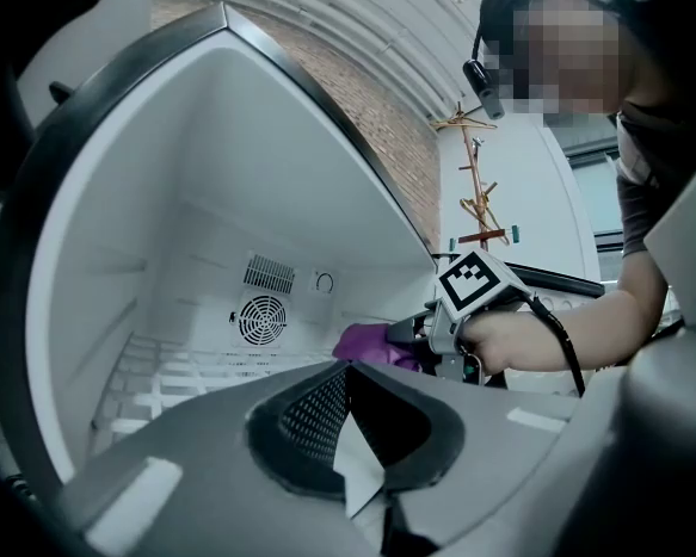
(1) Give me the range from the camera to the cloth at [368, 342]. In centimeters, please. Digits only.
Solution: 27.9
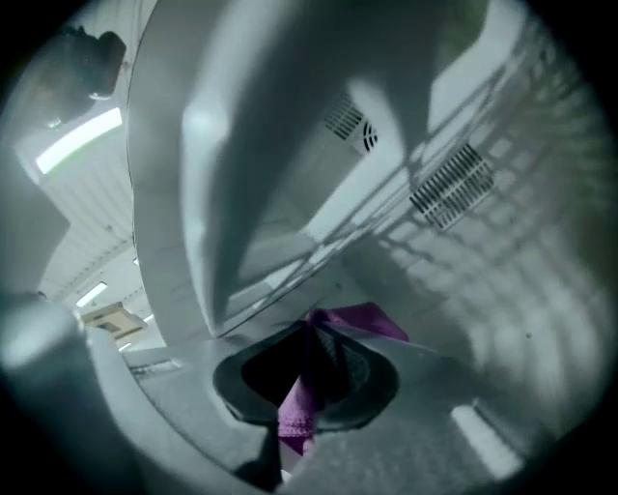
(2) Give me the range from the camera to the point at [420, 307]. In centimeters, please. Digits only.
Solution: 15.1
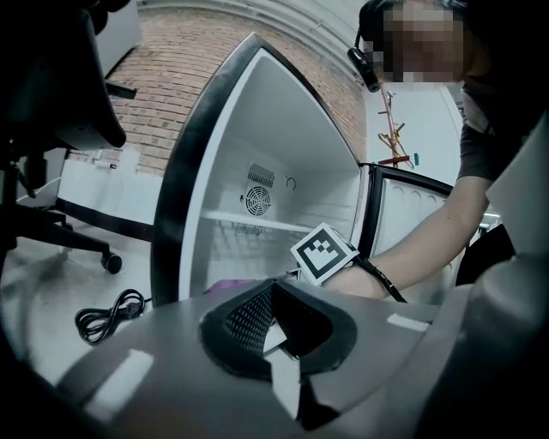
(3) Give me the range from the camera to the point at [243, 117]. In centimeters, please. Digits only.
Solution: 21.5
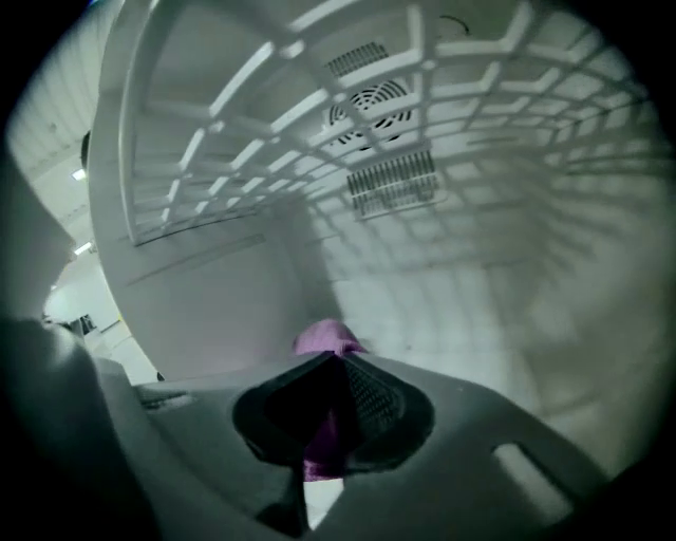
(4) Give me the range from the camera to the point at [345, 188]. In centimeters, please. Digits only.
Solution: 16.3
